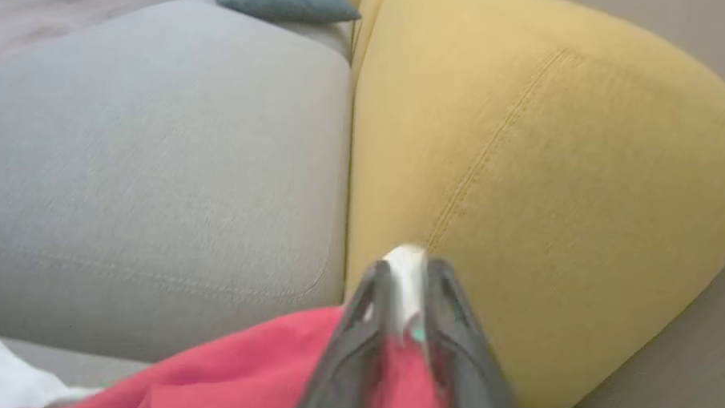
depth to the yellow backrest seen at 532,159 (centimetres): 28
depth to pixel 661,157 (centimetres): 27
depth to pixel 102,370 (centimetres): 29
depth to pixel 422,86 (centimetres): 43
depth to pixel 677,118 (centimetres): 27
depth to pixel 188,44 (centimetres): 88
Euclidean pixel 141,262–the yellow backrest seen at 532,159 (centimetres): 37
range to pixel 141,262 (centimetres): 40
